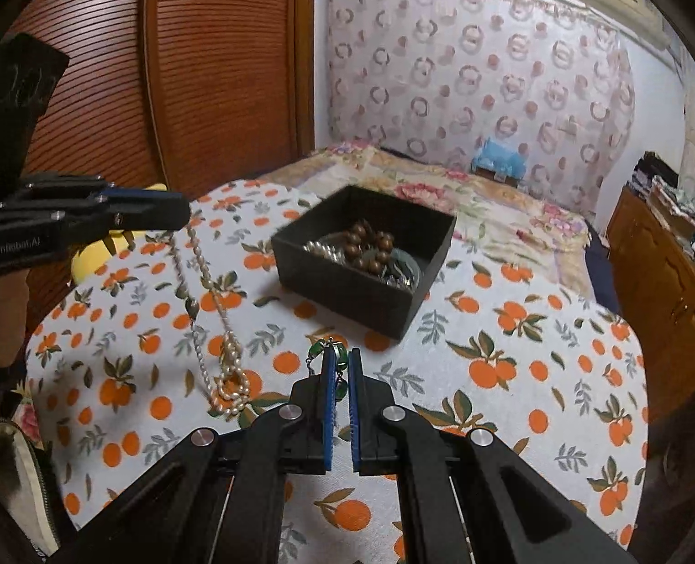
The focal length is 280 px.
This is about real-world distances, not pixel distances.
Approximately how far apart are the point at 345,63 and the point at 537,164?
1590 millimetres

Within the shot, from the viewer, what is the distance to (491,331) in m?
0.228

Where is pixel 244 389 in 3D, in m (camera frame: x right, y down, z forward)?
(-0.076, 0.079, 0.187)

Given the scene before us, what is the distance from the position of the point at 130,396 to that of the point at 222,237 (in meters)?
0.221

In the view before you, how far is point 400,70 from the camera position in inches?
61.74

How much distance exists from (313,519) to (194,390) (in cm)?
12.9

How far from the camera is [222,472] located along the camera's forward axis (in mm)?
60

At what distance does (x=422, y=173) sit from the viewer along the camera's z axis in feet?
4.081

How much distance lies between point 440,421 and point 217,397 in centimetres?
16.2

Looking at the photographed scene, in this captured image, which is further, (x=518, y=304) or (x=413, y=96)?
(x=413, y=96)

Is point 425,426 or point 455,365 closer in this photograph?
point 425,426

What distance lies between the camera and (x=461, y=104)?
154.6 cm

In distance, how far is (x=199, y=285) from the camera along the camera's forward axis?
266 mm

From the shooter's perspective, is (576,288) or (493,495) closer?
(493,495)

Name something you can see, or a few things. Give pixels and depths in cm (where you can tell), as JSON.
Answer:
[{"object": "open pouch", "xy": [10, 478]}, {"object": "green-bead chain", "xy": [341, 352]}, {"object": "box", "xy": [343, 291], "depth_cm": 21.8}, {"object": "slatted wooden door", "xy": [183, 95], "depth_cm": 66.3}]

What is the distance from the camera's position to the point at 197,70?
65.0 cm

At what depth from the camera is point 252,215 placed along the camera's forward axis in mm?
366

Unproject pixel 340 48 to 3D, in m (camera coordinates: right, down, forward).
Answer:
(-0.042, -1.805, 1.615)
